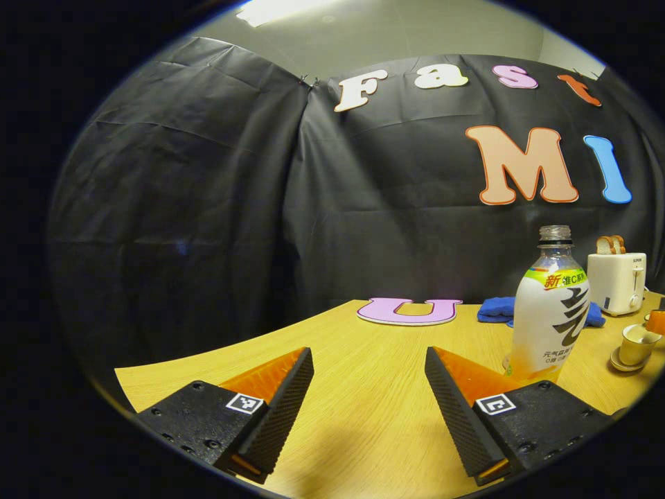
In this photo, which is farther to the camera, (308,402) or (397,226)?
(397,226)

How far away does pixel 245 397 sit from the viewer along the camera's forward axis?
73 millimetres

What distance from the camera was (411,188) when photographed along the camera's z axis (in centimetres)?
74.2

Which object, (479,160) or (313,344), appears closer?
(313,344)

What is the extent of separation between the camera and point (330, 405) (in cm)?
20.2

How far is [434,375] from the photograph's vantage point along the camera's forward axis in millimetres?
106

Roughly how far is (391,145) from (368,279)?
61.7cm

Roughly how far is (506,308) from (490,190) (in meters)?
0.423

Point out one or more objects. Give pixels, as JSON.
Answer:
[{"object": "bottle", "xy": [550, 312]}]

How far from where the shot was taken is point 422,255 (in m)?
0.737

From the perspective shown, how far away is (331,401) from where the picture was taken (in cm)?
21.2

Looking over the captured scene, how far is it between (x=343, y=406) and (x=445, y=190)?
74.1 centimetres

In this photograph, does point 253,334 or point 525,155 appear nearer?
point 525,155

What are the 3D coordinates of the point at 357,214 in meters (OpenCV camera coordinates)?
(0.095, -0.158, 0.870)

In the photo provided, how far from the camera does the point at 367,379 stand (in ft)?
0.860

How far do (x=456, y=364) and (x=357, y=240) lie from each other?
779mm

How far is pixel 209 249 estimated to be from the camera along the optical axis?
0.672 m

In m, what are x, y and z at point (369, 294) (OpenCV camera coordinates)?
(0.142, 0.200, 0.847)
